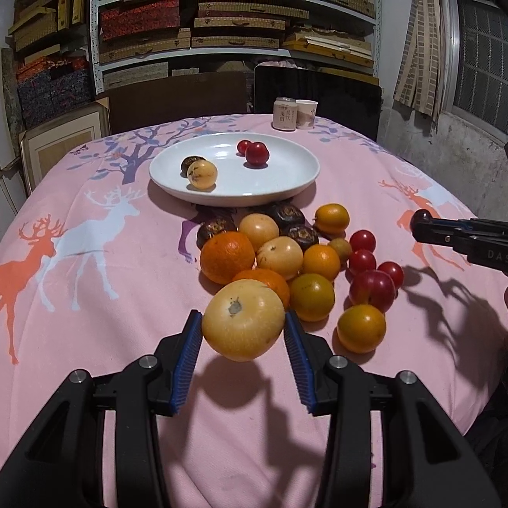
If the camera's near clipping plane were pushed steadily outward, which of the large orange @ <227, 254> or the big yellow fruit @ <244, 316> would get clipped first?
The big yellow fruit
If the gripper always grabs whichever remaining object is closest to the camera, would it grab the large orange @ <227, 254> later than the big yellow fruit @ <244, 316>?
Yes
